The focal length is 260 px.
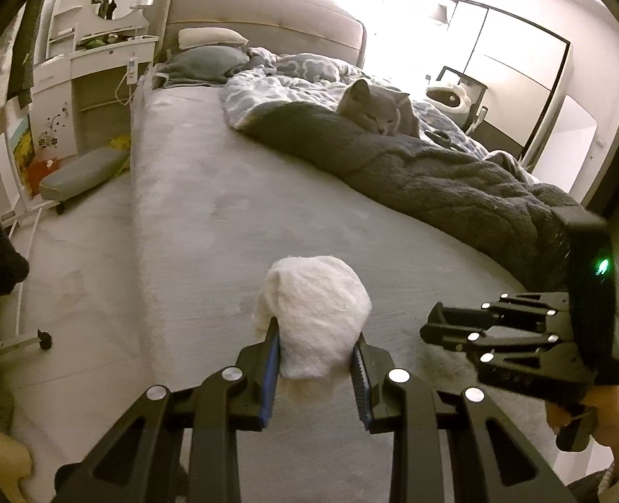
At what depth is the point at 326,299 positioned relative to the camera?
104mm

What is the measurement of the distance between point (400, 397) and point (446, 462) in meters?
0.125

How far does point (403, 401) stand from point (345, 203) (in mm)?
294

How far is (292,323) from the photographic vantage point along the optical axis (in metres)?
0.101

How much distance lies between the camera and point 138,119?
0.684 meters

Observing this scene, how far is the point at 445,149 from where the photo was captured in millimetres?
421

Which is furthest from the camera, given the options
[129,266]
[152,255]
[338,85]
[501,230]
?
[338,85]

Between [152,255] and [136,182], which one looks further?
[136,182]

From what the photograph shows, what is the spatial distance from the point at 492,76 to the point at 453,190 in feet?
6.756

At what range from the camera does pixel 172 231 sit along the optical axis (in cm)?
24.2

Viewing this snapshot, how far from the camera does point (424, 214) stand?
0.343 meters

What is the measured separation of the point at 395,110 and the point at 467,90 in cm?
195.0

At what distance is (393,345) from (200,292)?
6.49 inches

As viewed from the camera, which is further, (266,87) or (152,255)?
(266,87)

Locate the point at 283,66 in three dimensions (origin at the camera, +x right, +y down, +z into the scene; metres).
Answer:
(-0.138, -0.973, 1.098)

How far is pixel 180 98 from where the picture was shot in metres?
0.598

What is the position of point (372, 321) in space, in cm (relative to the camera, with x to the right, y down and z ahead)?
(5.3, 5.9, 20.8)

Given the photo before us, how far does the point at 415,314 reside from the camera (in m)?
0.224

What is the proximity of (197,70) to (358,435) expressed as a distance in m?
1.157

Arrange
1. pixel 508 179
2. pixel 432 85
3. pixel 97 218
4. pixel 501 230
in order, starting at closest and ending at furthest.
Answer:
pixel 501 230
pixel 508 179
pixel 97 218
pixel 432 85

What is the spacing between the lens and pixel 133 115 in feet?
2.758

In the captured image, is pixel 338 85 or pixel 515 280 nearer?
pixel 515 280

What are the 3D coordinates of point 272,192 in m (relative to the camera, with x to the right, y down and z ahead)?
(-0.046, -0.075, 0.318)
